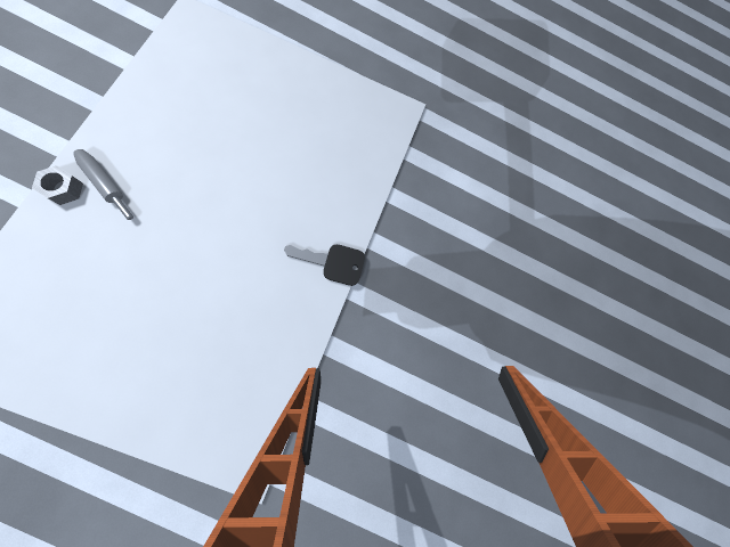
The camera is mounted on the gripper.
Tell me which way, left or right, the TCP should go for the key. left
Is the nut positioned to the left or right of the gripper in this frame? left
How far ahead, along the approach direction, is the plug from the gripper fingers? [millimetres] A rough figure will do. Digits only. 104
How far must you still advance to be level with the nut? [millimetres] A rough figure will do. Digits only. 105
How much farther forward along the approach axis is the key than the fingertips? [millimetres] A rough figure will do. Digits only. 92
